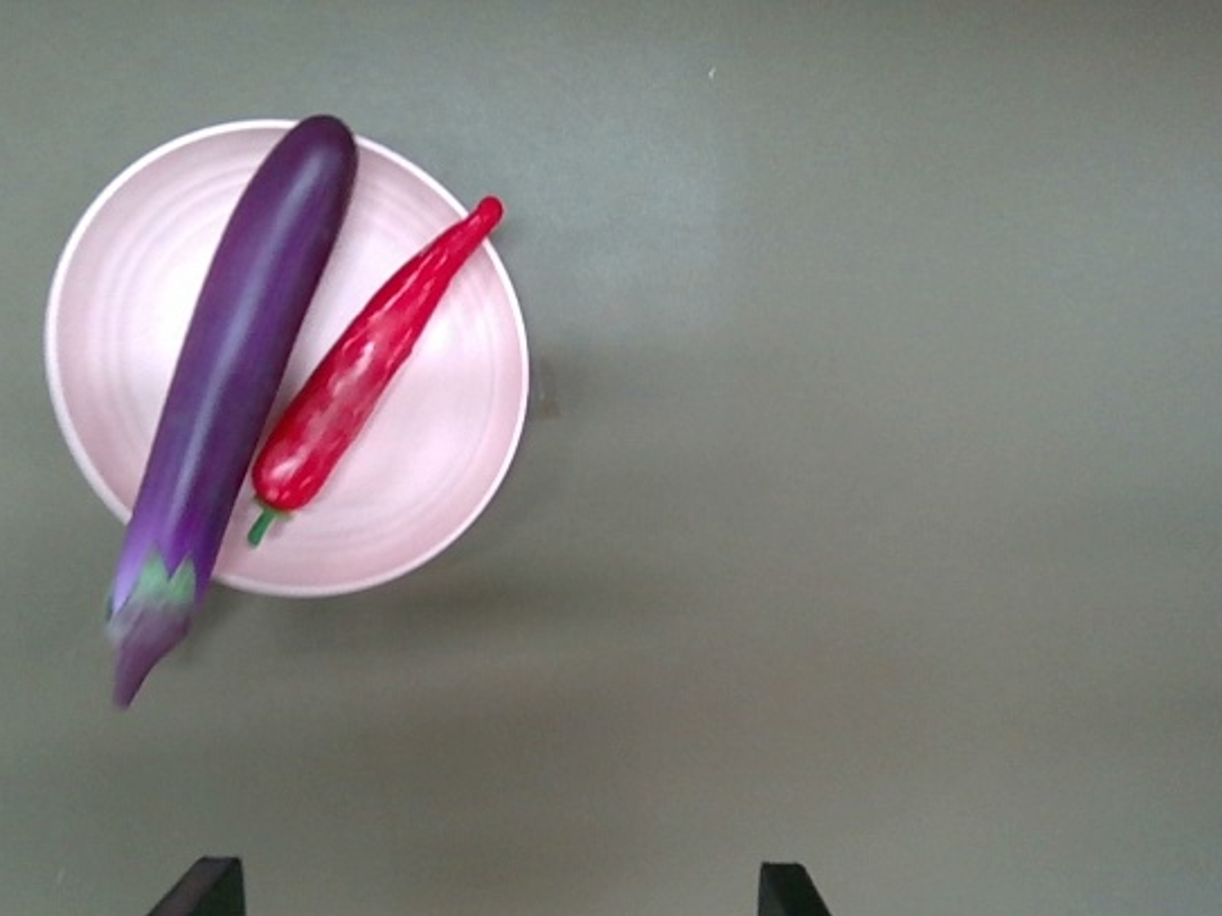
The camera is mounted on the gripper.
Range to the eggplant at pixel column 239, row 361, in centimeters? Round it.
34 cm, roughly.

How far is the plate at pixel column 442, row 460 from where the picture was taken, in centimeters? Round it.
Its depth is about 41 cm.

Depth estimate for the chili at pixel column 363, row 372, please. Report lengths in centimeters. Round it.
Around 38 cm.

